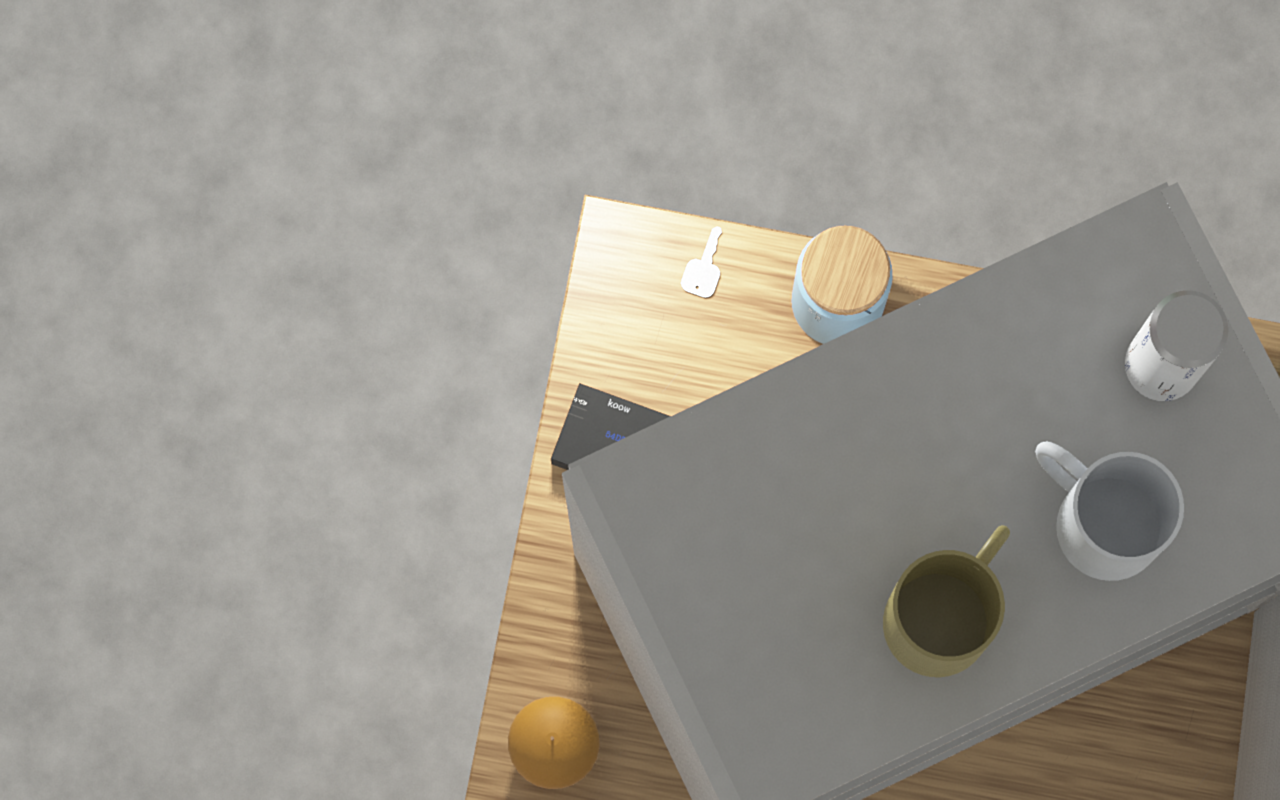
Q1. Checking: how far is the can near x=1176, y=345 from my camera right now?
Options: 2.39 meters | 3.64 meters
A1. 2.39 meters

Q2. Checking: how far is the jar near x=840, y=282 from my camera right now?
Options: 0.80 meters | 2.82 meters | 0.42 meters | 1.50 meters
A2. 2.82 meters

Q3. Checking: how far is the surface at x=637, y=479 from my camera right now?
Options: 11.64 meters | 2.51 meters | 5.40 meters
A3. 2.51 meters

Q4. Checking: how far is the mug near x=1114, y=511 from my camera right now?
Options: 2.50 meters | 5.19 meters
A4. 2.50 meters

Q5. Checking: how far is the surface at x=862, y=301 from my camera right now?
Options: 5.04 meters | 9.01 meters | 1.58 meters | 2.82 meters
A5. 2.82 meters

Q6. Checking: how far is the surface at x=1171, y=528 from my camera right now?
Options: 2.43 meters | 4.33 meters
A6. 2.43 meters

